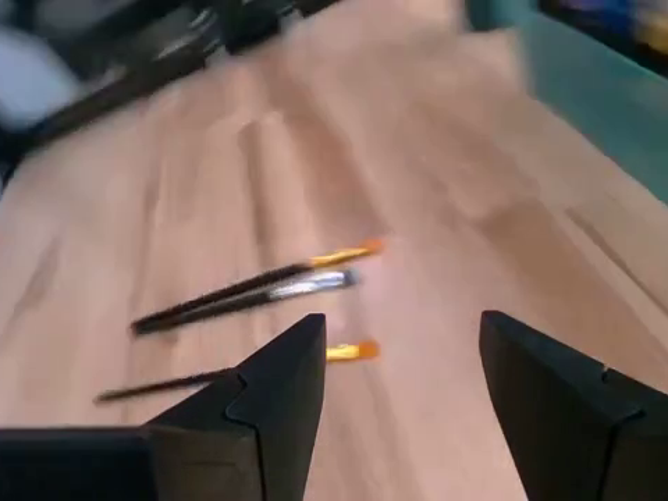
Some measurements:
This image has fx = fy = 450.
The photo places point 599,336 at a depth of 18 cm.
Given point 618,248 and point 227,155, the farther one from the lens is point 227,155.
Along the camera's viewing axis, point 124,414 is 26 cm out.
